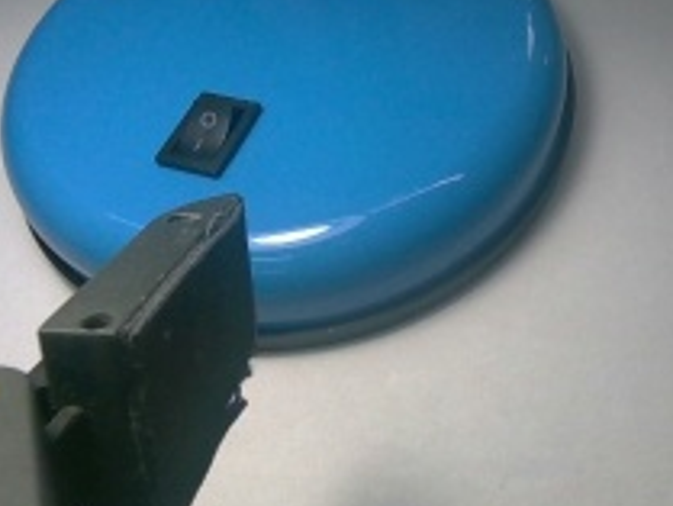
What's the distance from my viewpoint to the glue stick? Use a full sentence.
This image doesn't seem to have a glue stick in it.
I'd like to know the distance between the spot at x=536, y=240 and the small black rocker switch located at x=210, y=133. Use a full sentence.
Between the spot at x=536, y=240 and the small black rocker switch located at x=210, y=133, the distance is 2.9 in.
